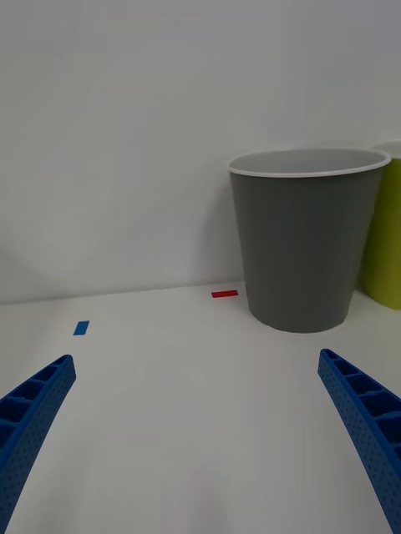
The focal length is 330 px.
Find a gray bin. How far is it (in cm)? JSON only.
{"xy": [302, 234], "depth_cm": 39.2}
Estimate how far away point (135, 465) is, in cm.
31.1
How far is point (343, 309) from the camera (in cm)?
47.1
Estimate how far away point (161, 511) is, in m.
0.27
